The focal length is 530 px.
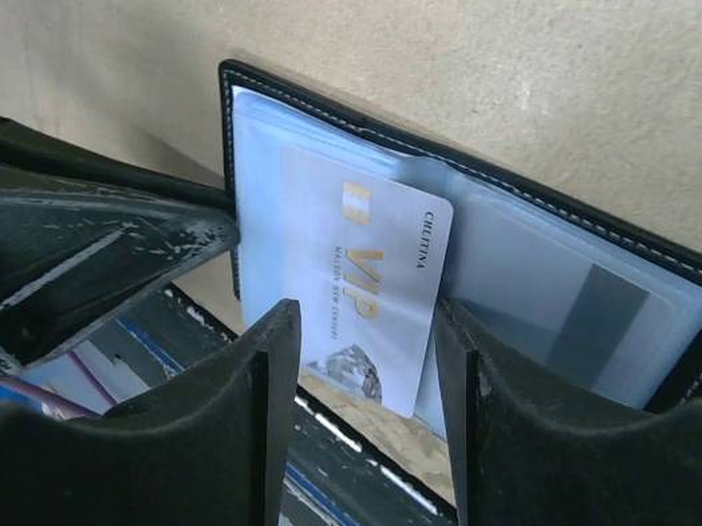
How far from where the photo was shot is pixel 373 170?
0.452 ft

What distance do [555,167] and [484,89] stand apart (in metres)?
0.024

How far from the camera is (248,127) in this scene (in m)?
0.158

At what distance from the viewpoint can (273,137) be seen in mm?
153

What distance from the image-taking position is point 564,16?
10.1 centimetres

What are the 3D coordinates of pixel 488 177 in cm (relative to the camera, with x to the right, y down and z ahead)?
(3.3, -2.1, 12.6)

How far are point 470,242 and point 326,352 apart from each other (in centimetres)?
7.6

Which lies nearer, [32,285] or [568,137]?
[568,137]

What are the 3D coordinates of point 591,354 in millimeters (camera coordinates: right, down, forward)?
(58, 22, 125)

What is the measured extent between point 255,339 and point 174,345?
0.215 meters

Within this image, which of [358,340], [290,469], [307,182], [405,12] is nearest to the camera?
[405,12]

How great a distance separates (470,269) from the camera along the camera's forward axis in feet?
0.450

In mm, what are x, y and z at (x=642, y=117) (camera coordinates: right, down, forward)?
(57, -29, 100)

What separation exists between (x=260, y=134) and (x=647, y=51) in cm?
10.2

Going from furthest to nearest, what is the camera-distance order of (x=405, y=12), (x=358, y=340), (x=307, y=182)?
(x=358, y=340) → (x=307, y=182) → (x=405, y=12)

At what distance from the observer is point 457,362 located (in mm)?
108

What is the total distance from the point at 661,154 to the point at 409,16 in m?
0.064

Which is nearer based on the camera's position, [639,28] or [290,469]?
[639,28]

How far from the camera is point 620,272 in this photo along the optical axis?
11.1 centimetres

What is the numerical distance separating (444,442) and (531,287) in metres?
0.089

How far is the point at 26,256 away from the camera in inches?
6.24

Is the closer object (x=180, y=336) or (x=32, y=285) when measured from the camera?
(x=32, y=285)

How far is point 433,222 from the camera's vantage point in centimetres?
13.6
